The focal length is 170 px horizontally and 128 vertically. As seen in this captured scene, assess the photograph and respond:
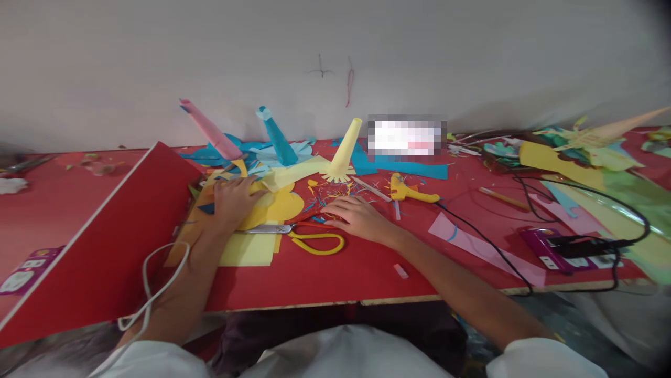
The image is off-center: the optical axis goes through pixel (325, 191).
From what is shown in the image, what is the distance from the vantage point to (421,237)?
363 millimetres

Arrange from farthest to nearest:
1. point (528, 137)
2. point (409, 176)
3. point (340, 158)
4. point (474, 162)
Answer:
point (528, 137)
point (474, 162)
point (409, 176)
point (340, 158)

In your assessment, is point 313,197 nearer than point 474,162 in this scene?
Yes

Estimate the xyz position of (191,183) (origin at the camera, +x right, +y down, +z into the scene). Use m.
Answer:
(-0.357, -0.027, 0.442)

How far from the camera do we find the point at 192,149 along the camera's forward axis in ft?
1.870

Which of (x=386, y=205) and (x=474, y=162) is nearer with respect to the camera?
(x=386, y=205)

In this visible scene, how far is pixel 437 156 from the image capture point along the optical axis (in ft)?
1.689

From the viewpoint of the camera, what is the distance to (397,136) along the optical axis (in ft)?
1.664

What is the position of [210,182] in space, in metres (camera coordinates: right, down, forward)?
(-0.315, -0.031, 0.456)

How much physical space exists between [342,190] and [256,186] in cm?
22.6

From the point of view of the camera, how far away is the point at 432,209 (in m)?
0.401

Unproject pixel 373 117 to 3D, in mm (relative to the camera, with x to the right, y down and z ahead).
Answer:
(147, -294, 505)

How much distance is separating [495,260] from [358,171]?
0.385 m

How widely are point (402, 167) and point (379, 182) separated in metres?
0.100

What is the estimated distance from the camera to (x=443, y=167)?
1.591ft

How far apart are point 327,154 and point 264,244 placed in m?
0.370

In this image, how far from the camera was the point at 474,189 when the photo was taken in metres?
0.444

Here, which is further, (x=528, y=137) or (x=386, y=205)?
(x=528, y=137)

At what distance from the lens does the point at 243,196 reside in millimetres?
367

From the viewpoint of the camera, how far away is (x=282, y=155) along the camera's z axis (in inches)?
17.77

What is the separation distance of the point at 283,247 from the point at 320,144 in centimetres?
42.0

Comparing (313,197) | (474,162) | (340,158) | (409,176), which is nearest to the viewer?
(340,158)

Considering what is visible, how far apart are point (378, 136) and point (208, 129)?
45.6 centimetres
